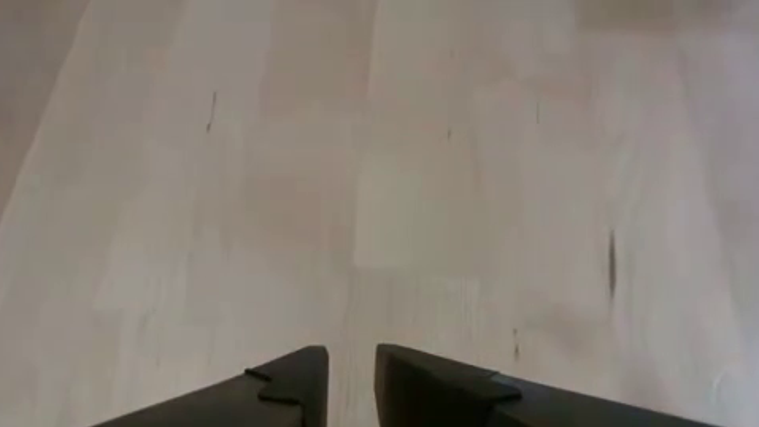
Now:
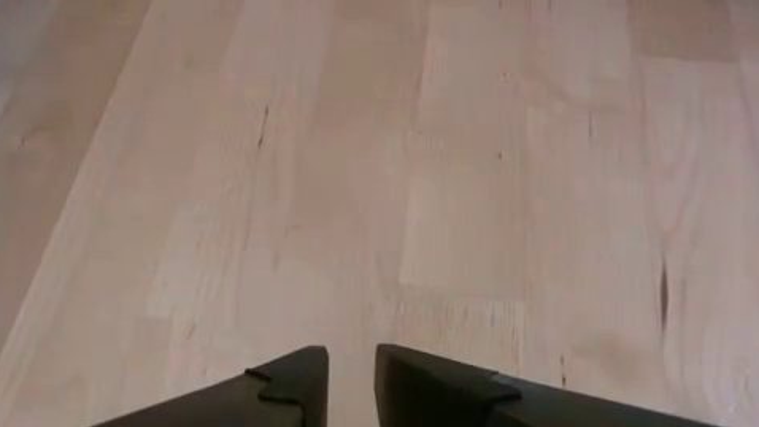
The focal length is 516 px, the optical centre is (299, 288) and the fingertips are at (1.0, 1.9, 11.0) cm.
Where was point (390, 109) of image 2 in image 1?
[338, 94]
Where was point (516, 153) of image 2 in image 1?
[465, 132]
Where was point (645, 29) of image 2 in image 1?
[589, 5]
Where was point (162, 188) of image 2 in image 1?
[110, 178]
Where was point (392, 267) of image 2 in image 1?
[347, 250]
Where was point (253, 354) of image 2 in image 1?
[211, 344]
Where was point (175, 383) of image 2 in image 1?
[129, 377]
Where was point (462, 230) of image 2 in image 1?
[415, 211]
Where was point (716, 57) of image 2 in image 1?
[658, 32]
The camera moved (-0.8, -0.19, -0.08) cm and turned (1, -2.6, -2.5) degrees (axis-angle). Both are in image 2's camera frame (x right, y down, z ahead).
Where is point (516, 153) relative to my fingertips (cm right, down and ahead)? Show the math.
Match in image 1: (465, 132)
Lens distortion: small
With the camera's turn undone = (465, 132) rotated by (-1, 2.6, 2.5) degrees = (497, 147)
Parallax in x = 497 - 516 = -19 px
Pixels from centre = 497 - 299 = 198 px
Depth = (focal length × move right - pixels from centre × move ahead) / parallax = (516 × (-0.8) - 198 × (-0.08)) / (-19) = (-412.8 - (-15.84)) / (-19) = -396.96 / (-19) = 20.9 cm
Right of the camera = (x - centre x) × depth / focal length = (516 - 299) × 20.9 / 516 = 8.8 cm
Down from the camera = (y - centre y) × depth / focal length = (153 - 288) × 20.9 / 516 = -5.5 cm
Offset = (right, down, depth) - fingertips = (8.8, -5.5, 20.9) - (1.0, 1.9, 11.0) = (7.8, -7.4, 9.9) cm
Between the fingers? no
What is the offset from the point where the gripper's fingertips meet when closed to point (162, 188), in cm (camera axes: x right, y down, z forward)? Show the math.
Match in image 1: (110, 178)
Lens distortion: small
With the camera's turn undone = (110, 178) rotated by (-1, 2.6, 2.5) degrees = (141, 181)
Parallax in x = 141 - 162 = -21 px
Pixels from centre = 141 - 299 = -158 px
Depth = (focal length × move right - pixels from centre × move ahead) / parallax = (516 × (-0.8) - (-158) × (-0.08)) / (-21) = (-412.8 - 12.64) / (-21) = -425.44 / (-21) = 20.3 cm
Right of the camera = (x - centre x) × depth / focal length = (162 - 299) × 20.3 / 516 = -5.4 cm
Down from the camera = (y - centre y) × depth / focal length = (188 - 288) × 20.3 / 516 = -3.9 cm
Offset = (right, down, depth) - fingertips = (-5.4, -3.9, 20.3) - (1.0, 1.9, 11.0) = (-6.4, -5.8, 9.3) cm
Between the fingers? no
